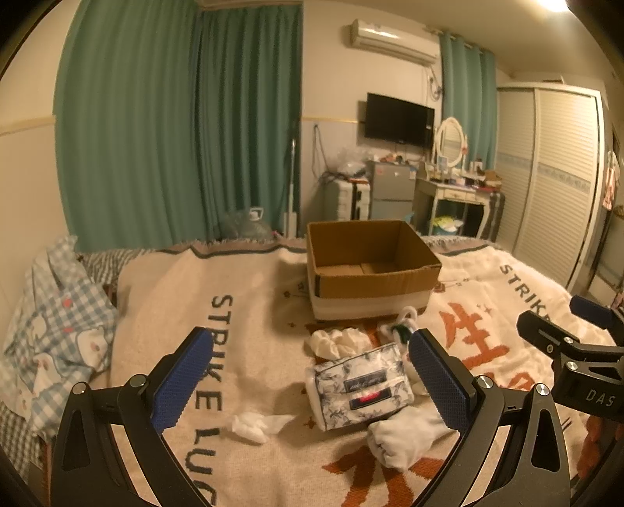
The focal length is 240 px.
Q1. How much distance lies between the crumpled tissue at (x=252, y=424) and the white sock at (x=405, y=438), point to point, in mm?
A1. 172

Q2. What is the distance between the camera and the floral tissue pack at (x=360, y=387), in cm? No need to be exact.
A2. 24

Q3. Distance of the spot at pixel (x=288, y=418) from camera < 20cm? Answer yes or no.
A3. No

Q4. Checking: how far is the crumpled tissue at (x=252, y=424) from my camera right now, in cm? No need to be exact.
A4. 23

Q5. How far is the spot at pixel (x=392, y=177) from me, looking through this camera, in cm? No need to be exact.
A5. 172

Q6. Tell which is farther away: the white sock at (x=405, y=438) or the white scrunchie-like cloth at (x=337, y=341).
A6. white scrunchie-like cloth

